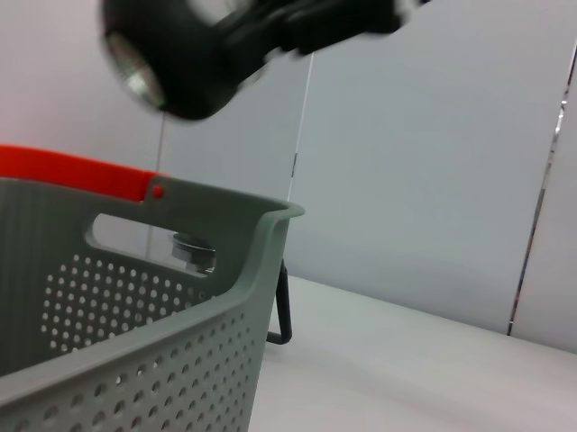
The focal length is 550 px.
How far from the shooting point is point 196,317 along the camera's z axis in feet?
0.722

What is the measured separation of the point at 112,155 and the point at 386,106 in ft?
1.596

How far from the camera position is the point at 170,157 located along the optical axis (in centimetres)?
63.7

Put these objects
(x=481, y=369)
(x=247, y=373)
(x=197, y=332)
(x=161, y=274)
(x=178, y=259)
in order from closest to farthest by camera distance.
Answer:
(x=197, y=332) → (x=247, y=373) → (x=161, y=274) → (x=178, y=259) → (x=481, y=369)

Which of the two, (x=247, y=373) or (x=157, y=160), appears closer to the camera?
(x=247, y=373)

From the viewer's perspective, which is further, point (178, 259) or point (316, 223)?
point (316, 223)

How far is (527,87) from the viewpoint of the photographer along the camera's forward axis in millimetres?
796

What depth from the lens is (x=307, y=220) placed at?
94.7 centimetres

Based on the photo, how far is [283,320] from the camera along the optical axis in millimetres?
566

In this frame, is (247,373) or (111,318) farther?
(111,318)

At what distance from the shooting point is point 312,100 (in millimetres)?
923

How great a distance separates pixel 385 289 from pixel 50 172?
61.6 cm

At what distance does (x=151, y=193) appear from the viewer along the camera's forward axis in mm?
392

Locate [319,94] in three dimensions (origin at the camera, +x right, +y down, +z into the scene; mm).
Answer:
(62, -209, 918)

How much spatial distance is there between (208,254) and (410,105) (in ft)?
1.546

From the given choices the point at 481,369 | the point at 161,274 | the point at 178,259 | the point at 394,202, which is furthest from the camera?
the point at 394,202

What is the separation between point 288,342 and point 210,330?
40.8cm

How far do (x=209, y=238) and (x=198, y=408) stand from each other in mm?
140

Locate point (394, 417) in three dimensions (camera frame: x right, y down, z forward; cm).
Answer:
(10.2, 17.9, 50.1)

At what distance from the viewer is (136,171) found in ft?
1.308

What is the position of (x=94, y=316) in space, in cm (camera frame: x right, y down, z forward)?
(-14.1, 7.3, 41.6)

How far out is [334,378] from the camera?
0.564m

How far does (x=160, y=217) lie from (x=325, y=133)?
1.876 feet
